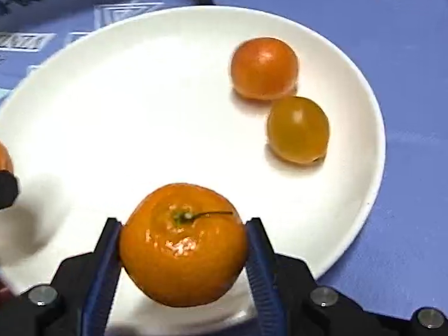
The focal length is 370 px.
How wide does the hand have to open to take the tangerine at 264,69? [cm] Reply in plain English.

The span of the tangerine at 264,69 from edge to edge is 4.5 centimetres.

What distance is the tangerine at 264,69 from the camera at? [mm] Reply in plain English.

The camera is separated from the tangerine at 264,69 by 222 millimetres.

